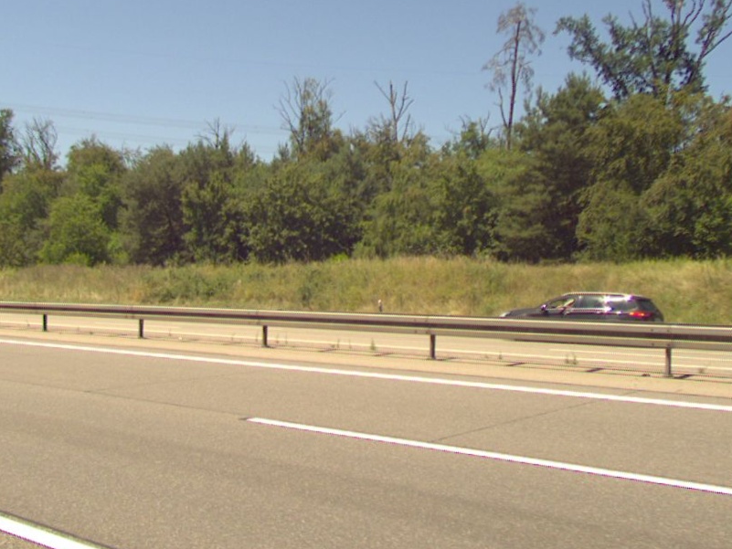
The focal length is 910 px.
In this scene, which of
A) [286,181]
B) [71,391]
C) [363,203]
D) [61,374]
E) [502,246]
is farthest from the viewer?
[363,203]

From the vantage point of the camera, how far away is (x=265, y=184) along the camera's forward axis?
2656 inches

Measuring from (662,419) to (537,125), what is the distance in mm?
48476

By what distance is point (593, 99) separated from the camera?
5548cm

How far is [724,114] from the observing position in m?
51.7

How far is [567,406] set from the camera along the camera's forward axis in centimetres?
1013

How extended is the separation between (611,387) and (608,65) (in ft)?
205

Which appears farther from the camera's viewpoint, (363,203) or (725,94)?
(363,203)

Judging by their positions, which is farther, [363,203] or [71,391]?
[363,203]

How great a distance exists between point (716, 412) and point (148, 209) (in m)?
70.1

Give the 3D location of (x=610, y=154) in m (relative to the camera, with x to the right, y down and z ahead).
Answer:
(13.82, -6.68, 54.03)

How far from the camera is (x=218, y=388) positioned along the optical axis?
36.6 feet

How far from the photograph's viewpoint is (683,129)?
51.9 meters

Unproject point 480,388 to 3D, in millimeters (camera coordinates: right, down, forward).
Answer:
(1382, 1375, 11555)

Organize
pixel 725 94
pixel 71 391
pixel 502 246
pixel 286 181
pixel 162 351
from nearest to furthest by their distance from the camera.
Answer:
pixel 71 391 < pixel 162 351 < pixel 725 94 < pixel 502 246 < pixel 286 181

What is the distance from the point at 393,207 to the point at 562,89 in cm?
1615

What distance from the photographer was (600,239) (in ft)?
163

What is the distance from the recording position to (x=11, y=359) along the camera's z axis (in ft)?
48.5

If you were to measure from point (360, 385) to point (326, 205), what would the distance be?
57.7 meters

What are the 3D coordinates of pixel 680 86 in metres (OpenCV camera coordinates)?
(22.17, -13.05, 67.87)

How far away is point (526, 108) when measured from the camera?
192 ft

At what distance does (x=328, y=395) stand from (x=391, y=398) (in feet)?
2.41
